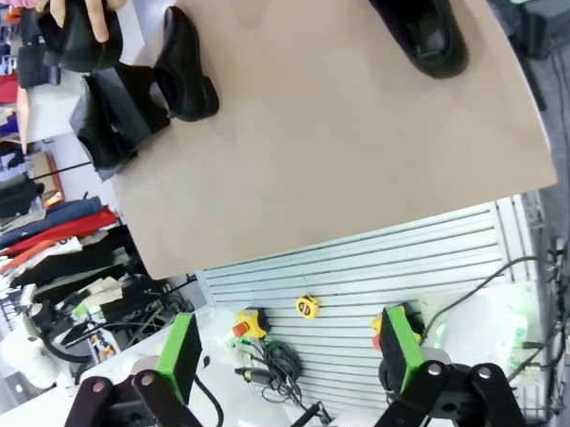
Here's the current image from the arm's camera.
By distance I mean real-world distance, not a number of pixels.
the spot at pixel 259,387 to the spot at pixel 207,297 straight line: 0.392 m
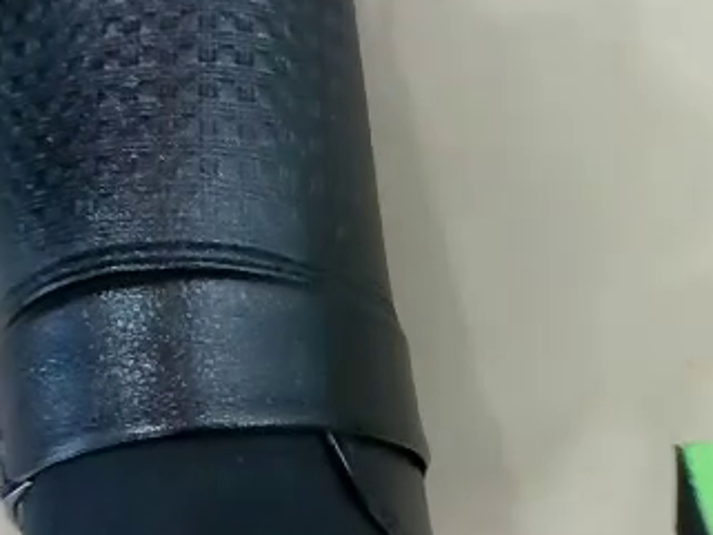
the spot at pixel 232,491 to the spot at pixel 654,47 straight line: 0.136 m
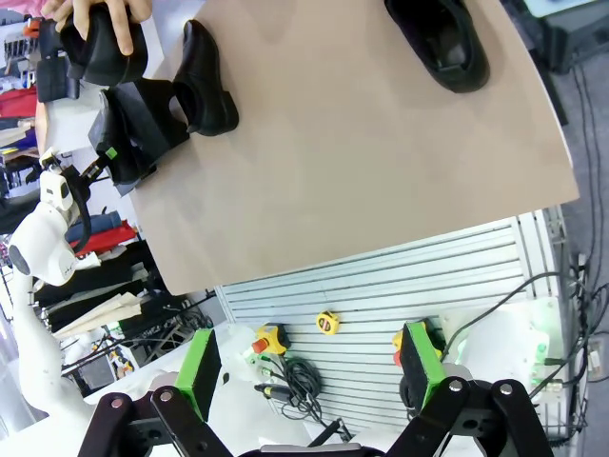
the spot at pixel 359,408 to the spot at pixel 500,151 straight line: 0.828 m
